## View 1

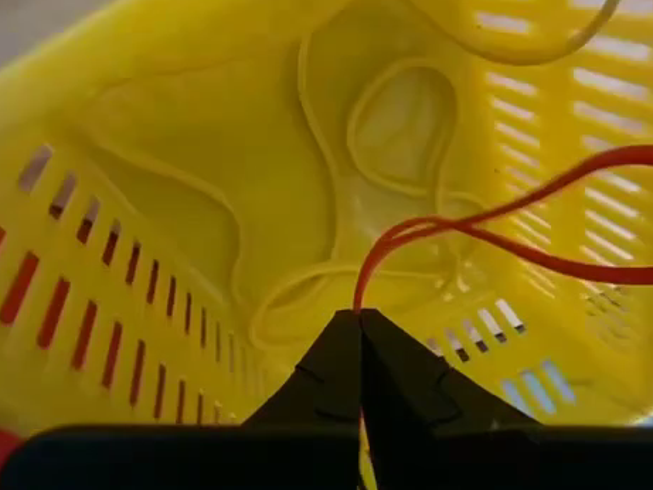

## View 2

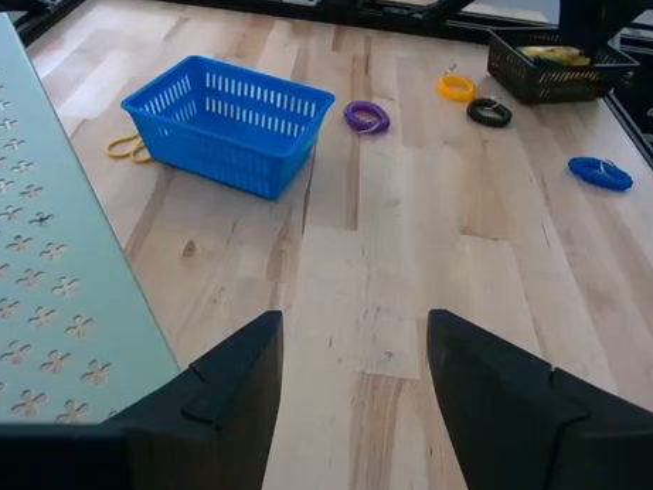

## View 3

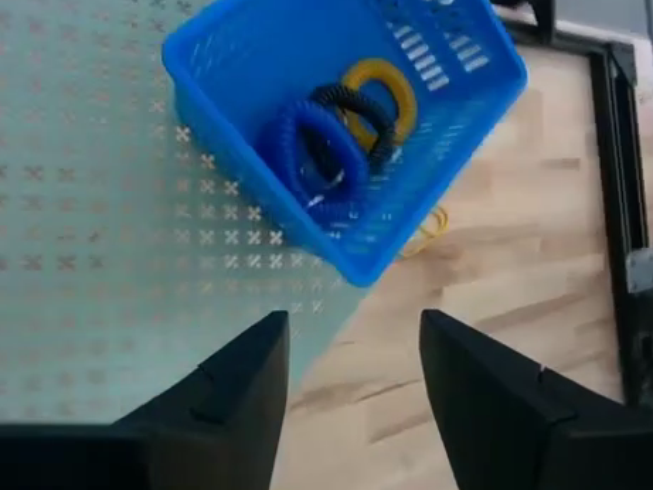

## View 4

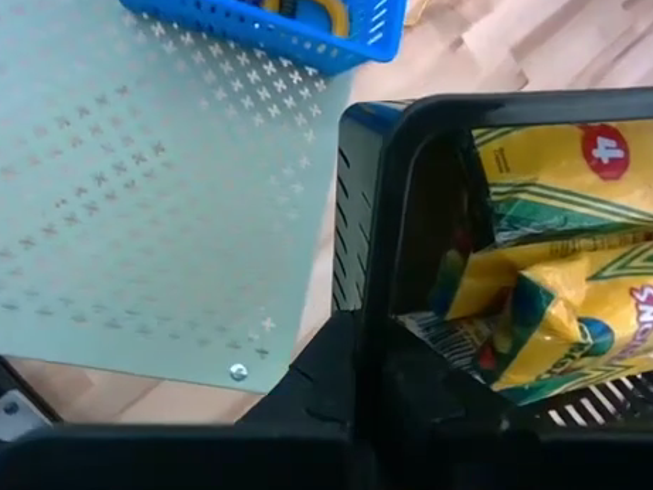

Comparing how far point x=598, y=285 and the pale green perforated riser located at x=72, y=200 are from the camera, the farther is the pale green perforated riser located at x=72, y=200.
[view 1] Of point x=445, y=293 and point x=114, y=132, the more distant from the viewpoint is point x=445, y=293.
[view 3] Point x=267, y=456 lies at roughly 0.080 meters from the camera.
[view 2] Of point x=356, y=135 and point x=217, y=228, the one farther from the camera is point x=356, y=135.
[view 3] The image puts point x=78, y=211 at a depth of 0.307 meters.
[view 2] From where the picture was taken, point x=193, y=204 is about 0.375 meters away.
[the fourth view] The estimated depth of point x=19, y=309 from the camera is 0.220 meters.
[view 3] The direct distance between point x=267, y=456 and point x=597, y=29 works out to 0.731 meters.
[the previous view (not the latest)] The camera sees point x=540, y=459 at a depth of 0.062 meters.
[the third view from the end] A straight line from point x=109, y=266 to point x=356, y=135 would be 0.370 meters long.
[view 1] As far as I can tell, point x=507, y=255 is 0.149 meters from the camera.
